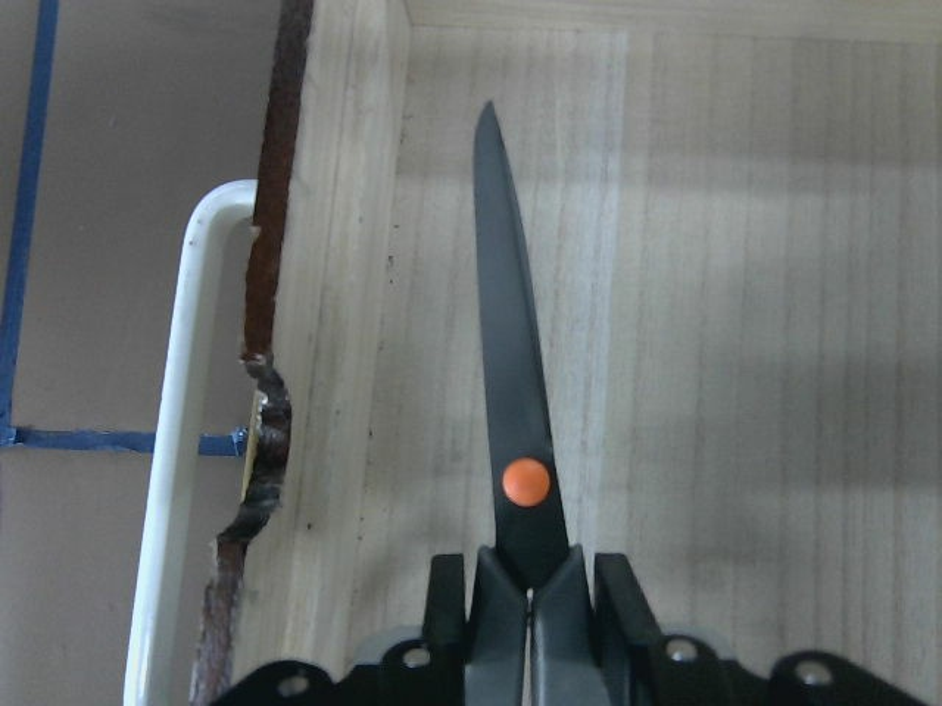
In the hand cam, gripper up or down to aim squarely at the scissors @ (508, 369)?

Up

